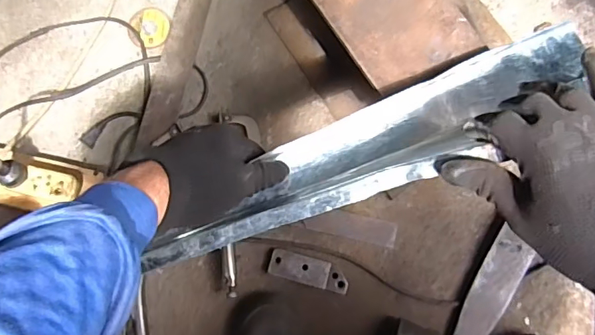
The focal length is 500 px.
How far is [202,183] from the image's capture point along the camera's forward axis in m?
0.384

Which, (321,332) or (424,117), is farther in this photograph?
(321,332)

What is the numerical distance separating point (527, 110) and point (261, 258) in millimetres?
459

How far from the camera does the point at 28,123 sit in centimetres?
78.0

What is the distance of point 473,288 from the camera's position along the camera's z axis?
2.328 feet

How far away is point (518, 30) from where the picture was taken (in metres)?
0.779

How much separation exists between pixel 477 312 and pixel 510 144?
0.431 m

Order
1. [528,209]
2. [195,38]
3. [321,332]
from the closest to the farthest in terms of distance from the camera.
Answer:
[528,209], [321,332], [195,38]

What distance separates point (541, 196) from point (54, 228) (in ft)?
1.051

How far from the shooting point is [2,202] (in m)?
0.732

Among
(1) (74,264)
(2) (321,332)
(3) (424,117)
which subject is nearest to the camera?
(1) (74,264)

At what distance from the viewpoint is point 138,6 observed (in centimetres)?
81.4

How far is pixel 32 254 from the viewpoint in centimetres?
29.1

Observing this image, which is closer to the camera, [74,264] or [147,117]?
[74,264]

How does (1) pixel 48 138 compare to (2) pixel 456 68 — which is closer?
(2) pixel 456 68

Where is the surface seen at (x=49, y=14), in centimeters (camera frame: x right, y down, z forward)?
(-41.1, -25.3, 82.3)

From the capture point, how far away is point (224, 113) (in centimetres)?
76.2

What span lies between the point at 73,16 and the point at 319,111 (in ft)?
1.440

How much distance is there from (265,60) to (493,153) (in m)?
0.483

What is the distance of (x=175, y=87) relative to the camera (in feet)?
2.500

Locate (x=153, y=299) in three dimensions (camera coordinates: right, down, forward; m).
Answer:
(-0.209, 0.190, 0.717)

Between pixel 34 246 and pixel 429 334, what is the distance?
552 millimetres

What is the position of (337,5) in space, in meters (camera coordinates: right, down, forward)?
(0.043, -0.174, 0.533)
